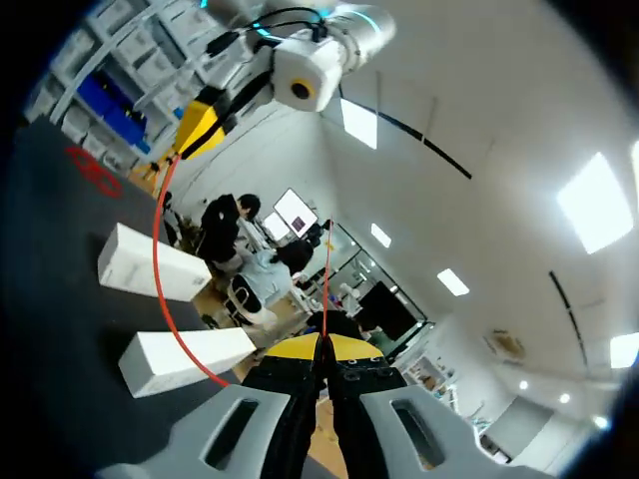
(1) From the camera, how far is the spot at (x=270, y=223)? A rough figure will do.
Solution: roughly 272 cm
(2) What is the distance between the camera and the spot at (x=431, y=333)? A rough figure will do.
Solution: roughly 389 cm
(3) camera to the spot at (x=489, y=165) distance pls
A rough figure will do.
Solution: roughly 125 cm
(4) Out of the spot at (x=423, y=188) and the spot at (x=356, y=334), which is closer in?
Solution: the spot at (x=356, y=334)
